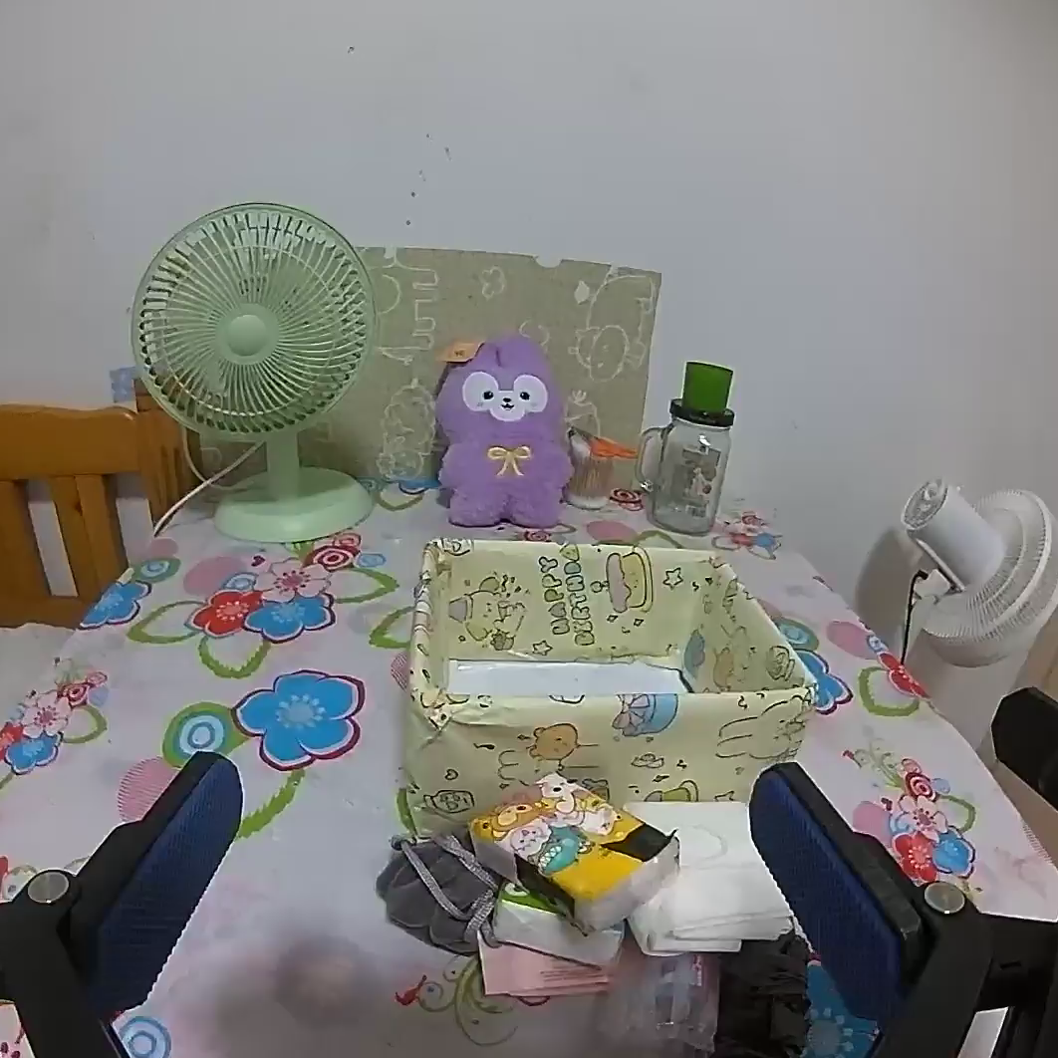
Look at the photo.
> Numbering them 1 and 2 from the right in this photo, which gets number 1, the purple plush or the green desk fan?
the purple plush
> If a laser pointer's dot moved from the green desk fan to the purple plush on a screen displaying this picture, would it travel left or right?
right
